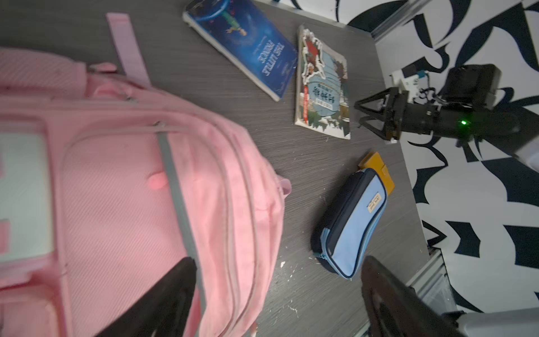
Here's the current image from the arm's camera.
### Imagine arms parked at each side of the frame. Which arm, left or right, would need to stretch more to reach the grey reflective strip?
right

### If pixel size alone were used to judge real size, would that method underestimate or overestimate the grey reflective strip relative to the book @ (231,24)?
overestimate

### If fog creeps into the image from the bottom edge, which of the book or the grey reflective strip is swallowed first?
the grey reflective strip

